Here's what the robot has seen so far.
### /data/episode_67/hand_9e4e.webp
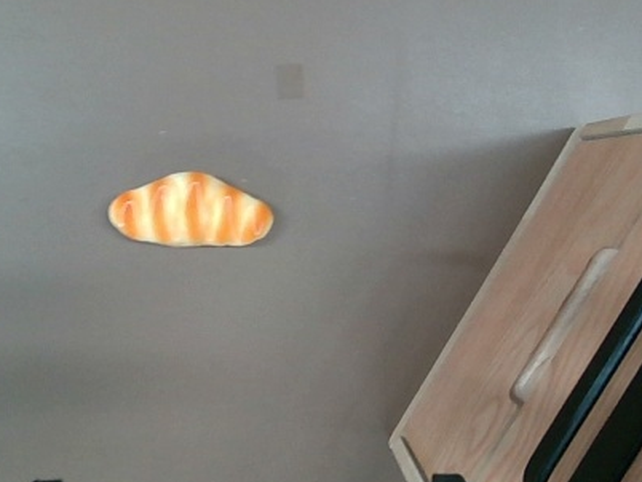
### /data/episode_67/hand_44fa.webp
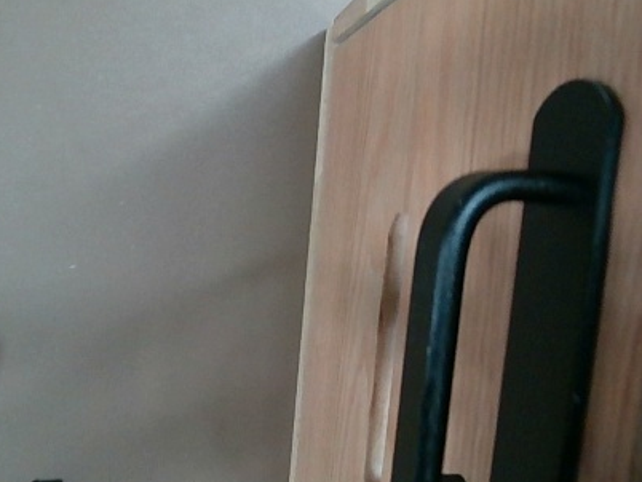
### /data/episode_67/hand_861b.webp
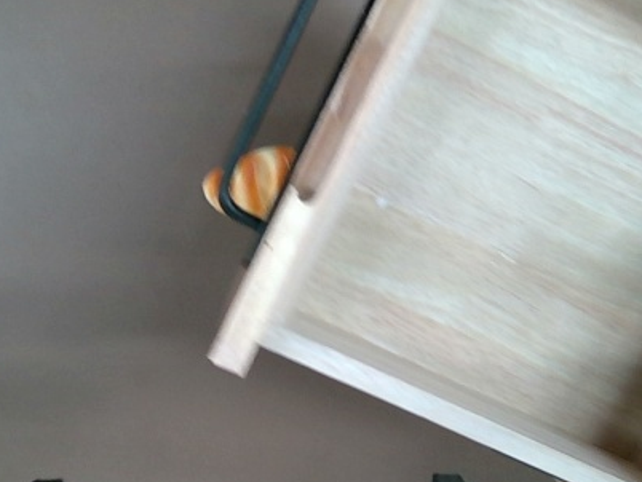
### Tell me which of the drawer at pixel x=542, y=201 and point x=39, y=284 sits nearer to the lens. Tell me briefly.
The drawer at pixel x=542, y=201 is closer to the camera.

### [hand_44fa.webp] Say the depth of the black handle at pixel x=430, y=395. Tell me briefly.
Around 132 millimeters.

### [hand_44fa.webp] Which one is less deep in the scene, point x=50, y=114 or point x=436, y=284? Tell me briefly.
Point x=436, y=284.

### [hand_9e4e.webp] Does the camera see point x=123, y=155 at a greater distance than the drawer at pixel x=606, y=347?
yes

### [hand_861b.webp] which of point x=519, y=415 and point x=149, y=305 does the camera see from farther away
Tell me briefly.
I'd go with point x=149, y=305.

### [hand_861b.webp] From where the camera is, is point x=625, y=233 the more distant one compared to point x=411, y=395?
yes

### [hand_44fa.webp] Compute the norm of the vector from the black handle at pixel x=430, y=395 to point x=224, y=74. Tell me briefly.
It's about 280 millimeters.

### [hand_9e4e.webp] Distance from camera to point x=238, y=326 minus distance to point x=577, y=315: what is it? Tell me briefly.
It's 140 millimeters farther away.

